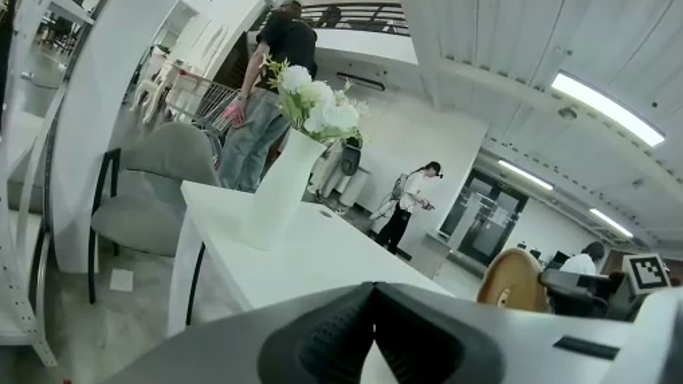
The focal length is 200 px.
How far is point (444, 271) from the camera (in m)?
3.702
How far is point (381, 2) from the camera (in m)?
3.215
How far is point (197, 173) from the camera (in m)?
0.789
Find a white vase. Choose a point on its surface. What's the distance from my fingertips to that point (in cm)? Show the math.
Where the fingertips would meet: at (382, 275), depth ≈ 11.0 cm
White vase: at (278, 196), depth ≈ 35.5 cm
Ahead = object depth - fingertip depth = 35.5 - 11.0 = 24.5 cm
Right of the fingertips ≈ -17.5 cm
Down from the fingertips ≈ -2.8 cm
Straight-line distance = sqrt(ahead^2 + right^2 + down^2) = sqrt(24.5^2 + (-17.5)^2 + (-2.8)^2) = 30.2 cm
